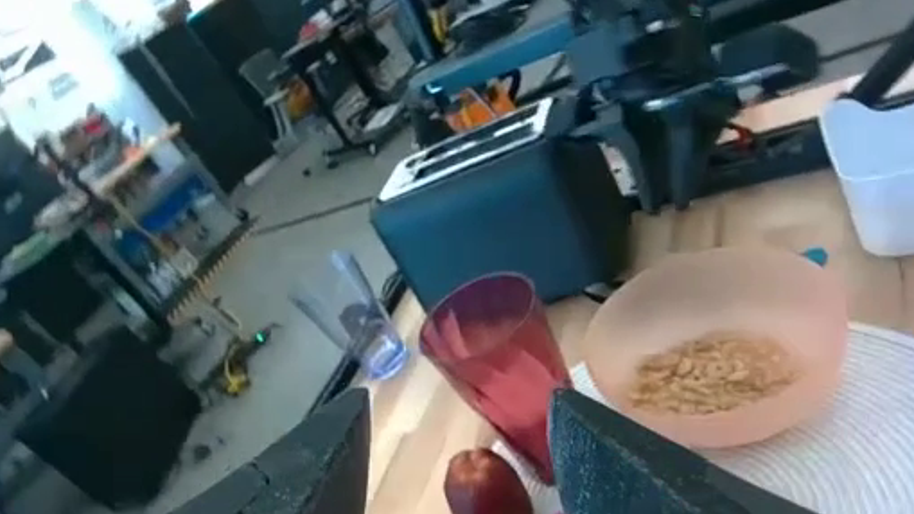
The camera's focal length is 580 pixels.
For alignment with the tumbler located at <501, 358>, would you move the gripper left or right?
Right.
How much does the wrist need to advance for the fingertips to be even with the tumbler located at <501, 358>? No need to be exact.
24 cm.
